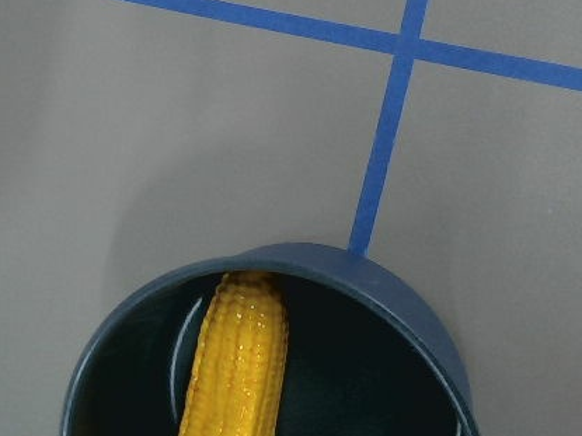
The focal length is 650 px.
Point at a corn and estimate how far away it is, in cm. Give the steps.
Position in the image: (227, 428)
Edges: (191, 377), (279, 390)
Span in pixels = √((279 − 191)² + (390 − 377)²) = 89 px
Physical span ≈ 4.1 cm
Distance from the camera = focal length × physical span / span in pixels = 650 × 4.1 / 89 = 29.9 cm
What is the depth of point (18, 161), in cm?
37.7
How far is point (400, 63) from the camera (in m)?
0.32
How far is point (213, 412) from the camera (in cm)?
29.3
